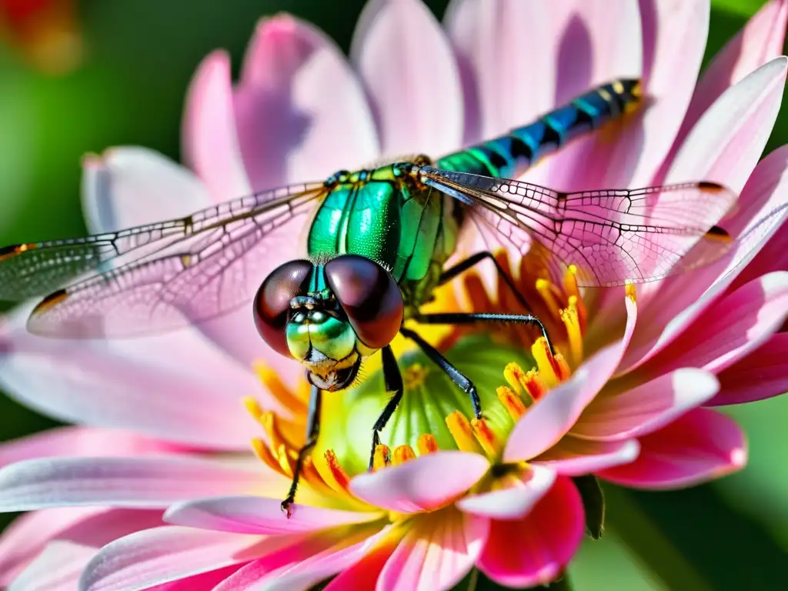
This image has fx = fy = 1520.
depth reading for the pink petal @ (260, 515) (mm) = 116
